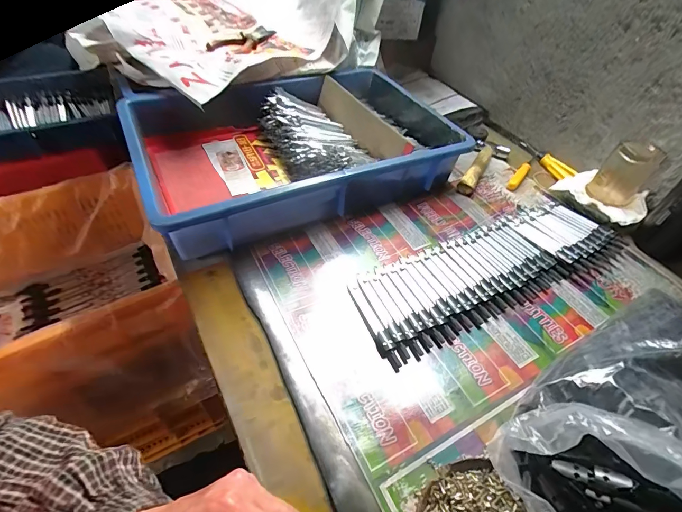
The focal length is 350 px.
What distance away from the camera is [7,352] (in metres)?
0.45

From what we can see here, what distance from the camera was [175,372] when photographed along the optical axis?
656 mm

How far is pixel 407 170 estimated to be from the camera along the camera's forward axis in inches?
18.69

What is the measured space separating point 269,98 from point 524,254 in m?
0.45

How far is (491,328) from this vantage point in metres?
0.39

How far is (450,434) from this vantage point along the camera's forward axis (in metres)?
0.31

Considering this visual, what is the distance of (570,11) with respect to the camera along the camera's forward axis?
51.7 centimetres

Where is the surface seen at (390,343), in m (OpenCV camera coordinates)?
(0.050, 0.087, 0.356)

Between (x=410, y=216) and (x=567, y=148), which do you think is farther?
(x=567, y=148)

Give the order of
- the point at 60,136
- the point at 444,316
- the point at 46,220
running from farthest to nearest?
the point at 60,136, the point at 46,220, the point at 444,316

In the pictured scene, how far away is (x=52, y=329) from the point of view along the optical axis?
1.547 feet

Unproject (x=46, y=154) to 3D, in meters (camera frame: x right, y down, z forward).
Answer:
(-0.679, -0.235, 0.818)

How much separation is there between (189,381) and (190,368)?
37mm

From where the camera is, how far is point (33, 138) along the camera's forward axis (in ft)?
2.54

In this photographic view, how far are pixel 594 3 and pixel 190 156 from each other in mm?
615

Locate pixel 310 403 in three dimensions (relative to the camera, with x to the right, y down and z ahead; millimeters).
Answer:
(-27, 132, 316)

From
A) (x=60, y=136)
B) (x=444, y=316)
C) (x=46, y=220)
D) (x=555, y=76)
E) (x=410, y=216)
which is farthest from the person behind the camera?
(x=60, y=136)

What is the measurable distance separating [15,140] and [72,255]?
0.28 meters

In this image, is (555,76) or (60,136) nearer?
(555,76)

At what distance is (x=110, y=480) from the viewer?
0.765ft

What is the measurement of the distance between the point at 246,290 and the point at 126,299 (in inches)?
9.29

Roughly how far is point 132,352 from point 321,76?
561mm

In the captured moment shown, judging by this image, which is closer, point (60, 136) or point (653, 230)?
point (653, 230)
